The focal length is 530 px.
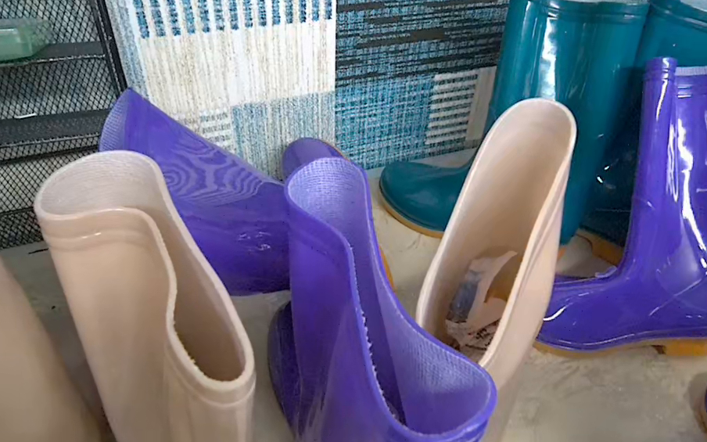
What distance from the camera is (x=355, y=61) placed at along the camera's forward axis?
2.115 feet

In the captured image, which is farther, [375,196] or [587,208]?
[375,196]

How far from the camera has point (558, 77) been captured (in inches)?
20.67

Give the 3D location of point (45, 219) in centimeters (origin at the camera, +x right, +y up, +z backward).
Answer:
(-13.9, 0.0, -25.2)

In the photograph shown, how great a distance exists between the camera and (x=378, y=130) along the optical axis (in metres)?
0.71

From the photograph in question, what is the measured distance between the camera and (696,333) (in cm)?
49.9

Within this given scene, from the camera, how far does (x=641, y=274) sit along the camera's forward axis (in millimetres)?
486

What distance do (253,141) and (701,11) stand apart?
49.6 cm

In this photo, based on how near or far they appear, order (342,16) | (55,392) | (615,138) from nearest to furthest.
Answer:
(55,392) < (615,138) < (342,16)

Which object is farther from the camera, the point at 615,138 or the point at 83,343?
the point at 615,138

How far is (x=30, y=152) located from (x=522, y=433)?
1.805 ft

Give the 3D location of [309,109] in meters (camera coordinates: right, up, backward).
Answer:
(-0.052, 0.128, -0.662)

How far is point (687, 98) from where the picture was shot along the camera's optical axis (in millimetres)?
469

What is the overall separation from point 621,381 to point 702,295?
11.2 centimetres

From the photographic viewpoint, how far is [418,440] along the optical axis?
19.1 centimetres

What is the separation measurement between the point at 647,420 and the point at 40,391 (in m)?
0.49

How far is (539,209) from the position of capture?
1.038 feet

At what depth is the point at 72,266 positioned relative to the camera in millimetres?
266

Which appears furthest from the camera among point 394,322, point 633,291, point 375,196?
point 375,196

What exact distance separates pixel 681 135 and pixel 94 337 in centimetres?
50.0

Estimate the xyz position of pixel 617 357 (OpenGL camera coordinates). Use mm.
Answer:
(275, -133, -522)

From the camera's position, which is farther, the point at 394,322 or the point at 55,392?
the point at 55,392

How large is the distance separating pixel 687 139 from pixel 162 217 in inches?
18.21
